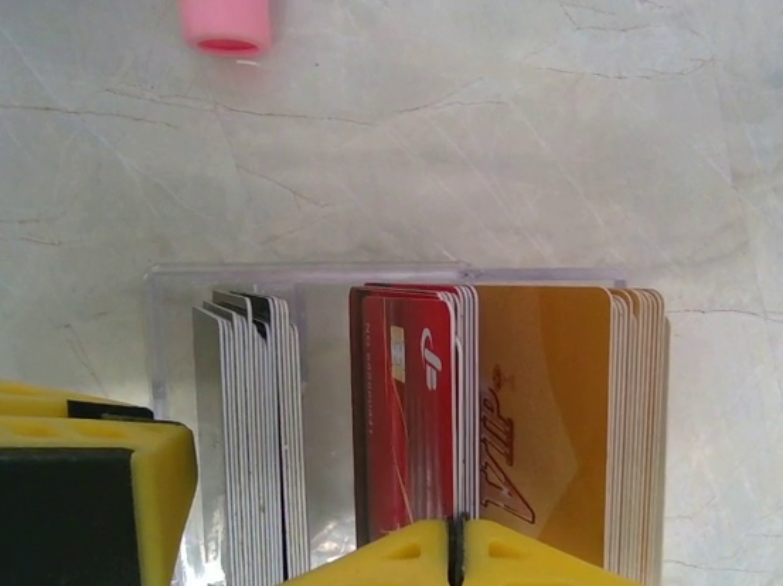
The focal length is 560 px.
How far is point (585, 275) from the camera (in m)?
0.177
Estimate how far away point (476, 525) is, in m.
0.086
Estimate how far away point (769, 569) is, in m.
0.199
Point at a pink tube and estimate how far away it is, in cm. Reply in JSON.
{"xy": [218, 27], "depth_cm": 13.8}
